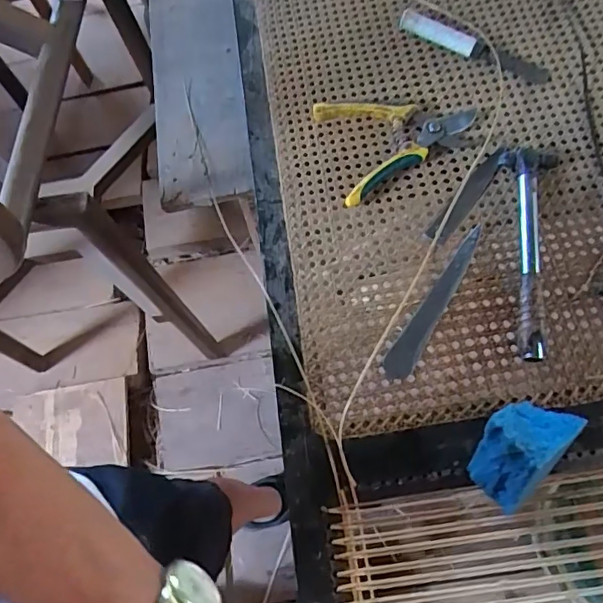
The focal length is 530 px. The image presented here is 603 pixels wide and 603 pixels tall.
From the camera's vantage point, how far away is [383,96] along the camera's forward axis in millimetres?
645

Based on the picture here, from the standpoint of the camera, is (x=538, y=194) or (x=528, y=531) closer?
(x=528, y=531)

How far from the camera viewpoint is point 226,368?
4.468 ft

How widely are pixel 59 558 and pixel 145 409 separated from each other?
1107 mm

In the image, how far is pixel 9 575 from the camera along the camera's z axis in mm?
302

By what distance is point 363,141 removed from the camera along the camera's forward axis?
617 millimetres

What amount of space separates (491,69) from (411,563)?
1.811 feet

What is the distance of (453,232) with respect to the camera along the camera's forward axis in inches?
22.13

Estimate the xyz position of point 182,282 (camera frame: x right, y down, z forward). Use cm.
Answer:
(-35.3, -5.6, 157.0)

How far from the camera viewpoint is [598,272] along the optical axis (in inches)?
21.05

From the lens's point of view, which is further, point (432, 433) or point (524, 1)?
point (524, 1)

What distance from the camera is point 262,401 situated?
128.9 cm

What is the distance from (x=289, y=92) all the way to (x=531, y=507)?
1.737 feet

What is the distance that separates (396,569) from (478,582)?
66 mm

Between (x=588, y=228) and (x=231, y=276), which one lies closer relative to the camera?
(x=588, y=228)

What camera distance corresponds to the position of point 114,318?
144.7 centimetres

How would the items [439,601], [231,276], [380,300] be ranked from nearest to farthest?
[439,601] → [380,300] → [231,276]

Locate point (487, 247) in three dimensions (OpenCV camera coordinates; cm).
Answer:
(19.6, -5.7, 55.6)

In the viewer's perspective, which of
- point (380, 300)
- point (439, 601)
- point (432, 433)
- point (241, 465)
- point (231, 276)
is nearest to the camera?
point (439, 601)

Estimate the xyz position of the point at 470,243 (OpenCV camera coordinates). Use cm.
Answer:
(17.9, -6.2, 55.9)

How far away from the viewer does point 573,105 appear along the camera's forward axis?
61.4 cm

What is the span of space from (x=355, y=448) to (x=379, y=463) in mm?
26

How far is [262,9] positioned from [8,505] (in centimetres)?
67.1
